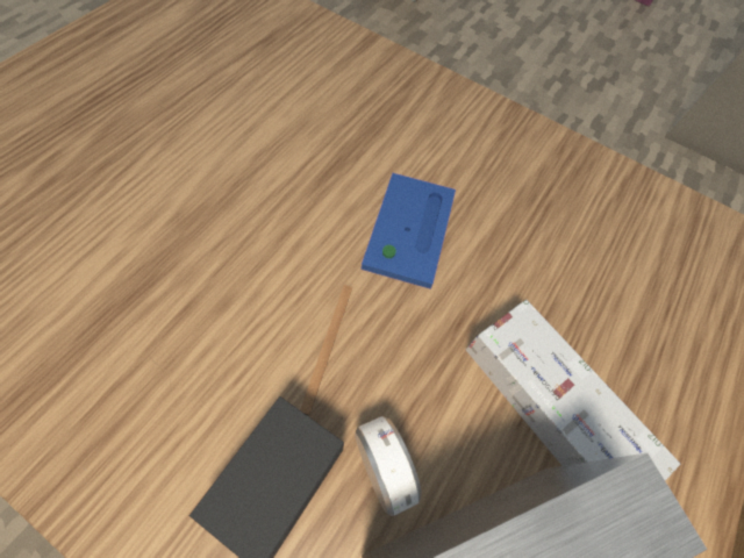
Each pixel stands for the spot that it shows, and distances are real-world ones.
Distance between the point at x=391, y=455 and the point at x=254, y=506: 0.12 metres
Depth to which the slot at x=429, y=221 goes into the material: 0.01 metres
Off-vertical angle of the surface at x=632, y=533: 90 deg
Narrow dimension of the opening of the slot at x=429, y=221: 0.02 metres
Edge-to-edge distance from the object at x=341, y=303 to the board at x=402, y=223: 0.03 metres
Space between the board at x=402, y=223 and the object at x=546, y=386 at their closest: 0.09 metres
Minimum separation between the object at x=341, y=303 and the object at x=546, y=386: 0.15 metres
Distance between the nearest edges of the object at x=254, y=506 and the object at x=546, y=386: 0.18 metres
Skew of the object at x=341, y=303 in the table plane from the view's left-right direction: 74 deg
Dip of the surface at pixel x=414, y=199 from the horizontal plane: 0 deg
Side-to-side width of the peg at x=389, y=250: 0.02 metres
